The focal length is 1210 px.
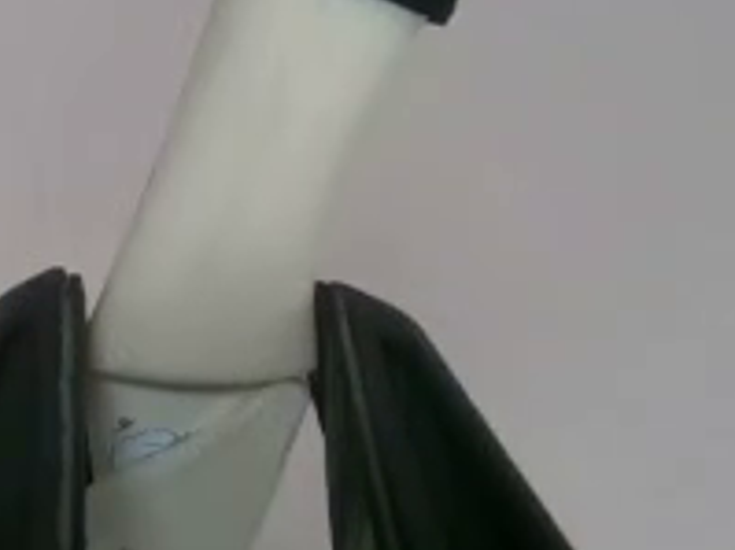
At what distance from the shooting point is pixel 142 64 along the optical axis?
31.6 cm

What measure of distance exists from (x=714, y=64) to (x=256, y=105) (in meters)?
0.34

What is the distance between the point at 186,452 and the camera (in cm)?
10.9

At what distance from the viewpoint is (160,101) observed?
0.32 meters

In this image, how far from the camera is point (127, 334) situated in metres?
0.11

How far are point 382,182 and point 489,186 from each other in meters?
0.04

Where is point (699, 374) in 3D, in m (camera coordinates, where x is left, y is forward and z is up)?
(-0.093, 0.375, -0.030)

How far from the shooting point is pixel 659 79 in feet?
1.32

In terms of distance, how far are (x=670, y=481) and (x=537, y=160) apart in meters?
0.10

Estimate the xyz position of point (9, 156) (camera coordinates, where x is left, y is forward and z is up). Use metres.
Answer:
(0.088, 0.289, 0.029)

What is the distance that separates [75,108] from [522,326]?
136 millimetres

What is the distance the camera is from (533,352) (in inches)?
13.72

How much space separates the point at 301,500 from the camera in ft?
0.96

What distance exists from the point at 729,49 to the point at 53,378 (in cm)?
35.9

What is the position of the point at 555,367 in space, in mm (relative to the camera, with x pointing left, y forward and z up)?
(-50, 350, -26)

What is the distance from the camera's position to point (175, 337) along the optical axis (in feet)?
0.35

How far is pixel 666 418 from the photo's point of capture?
1.191ft
